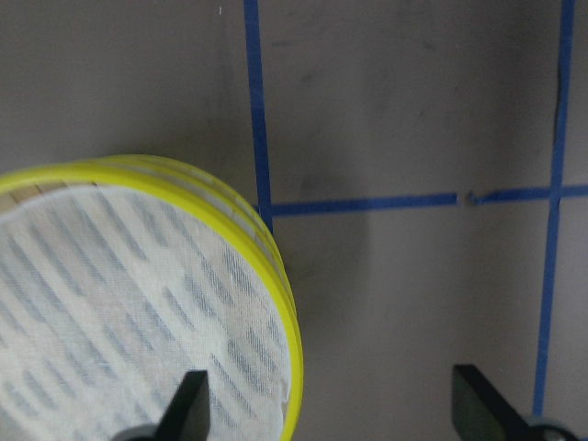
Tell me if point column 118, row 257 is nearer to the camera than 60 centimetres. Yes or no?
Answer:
Yes
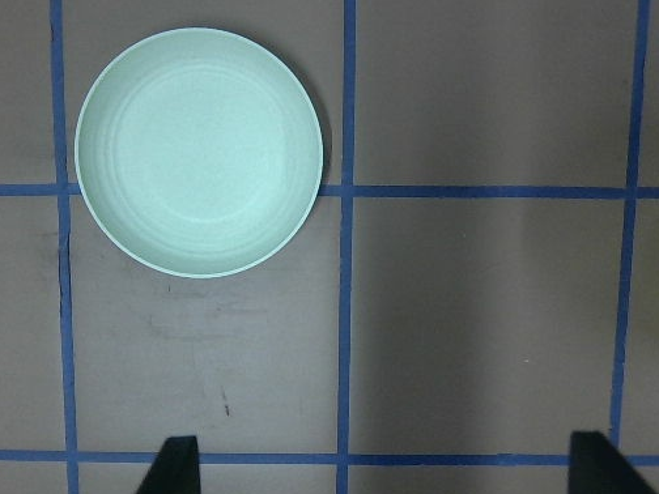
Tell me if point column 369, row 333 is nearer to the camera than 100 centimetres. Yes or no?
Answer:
Yes
